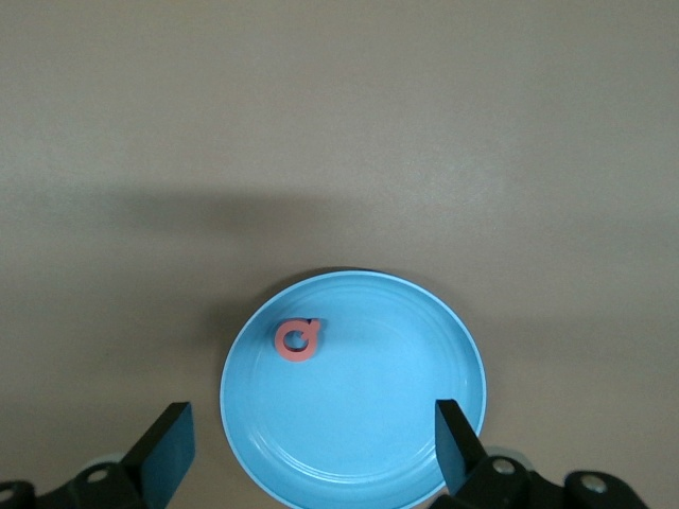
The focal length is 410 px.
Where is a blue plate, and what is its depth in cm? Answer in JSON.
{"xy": [331, 429], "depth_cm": 32.5}
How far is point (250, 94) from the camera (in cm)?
29.5
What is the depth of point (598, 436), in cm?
33.7
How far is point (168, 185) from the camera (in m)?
0.302
